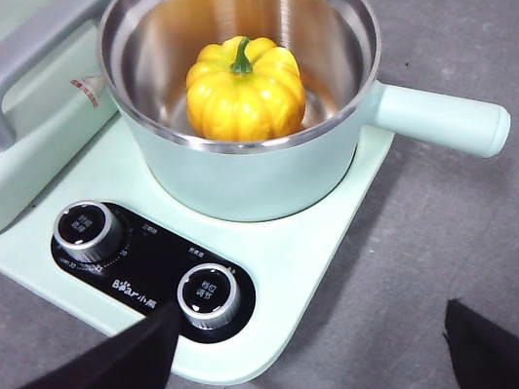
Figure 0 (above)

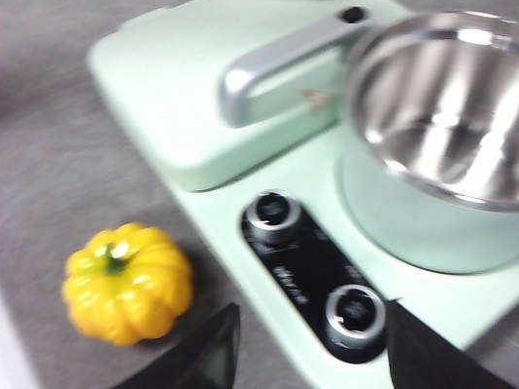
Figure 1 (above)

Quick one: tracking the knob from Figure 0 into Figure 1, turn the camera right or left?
right
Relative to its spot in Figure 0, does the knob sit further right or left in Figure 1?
right
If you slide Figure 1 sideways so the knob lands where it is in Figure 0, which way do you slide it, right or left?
left
